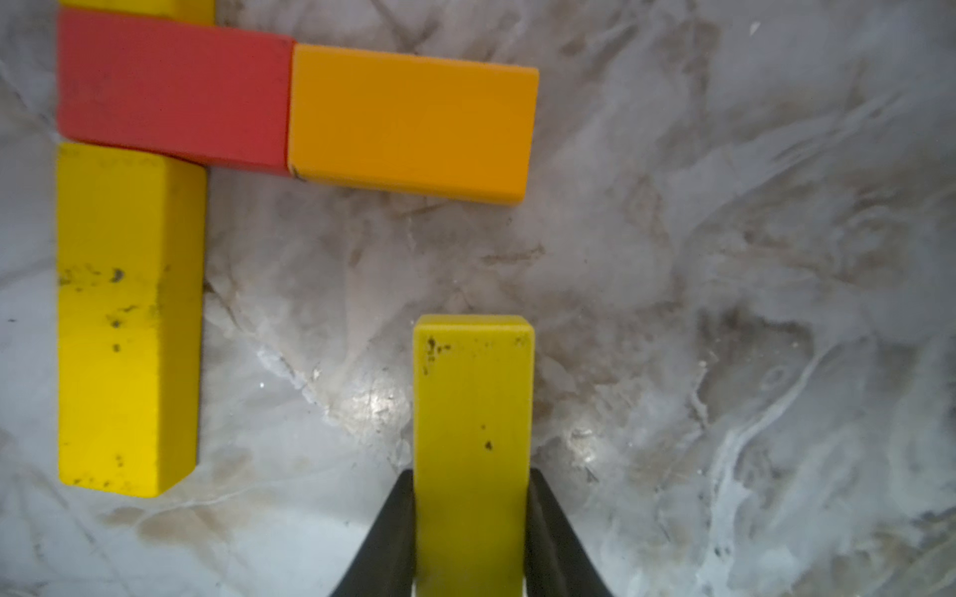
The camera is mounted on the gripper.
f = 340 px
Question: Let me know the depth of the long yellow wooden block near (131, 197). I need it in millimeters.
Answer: 88mm

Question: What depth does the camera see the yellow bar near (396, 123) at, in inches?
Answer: 3.2in

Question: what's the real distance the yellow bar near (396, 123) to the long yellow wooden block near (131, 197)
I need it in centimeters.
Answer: 7.3cm

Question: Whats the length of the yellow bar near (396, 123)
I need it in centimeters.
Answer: 6.0cm

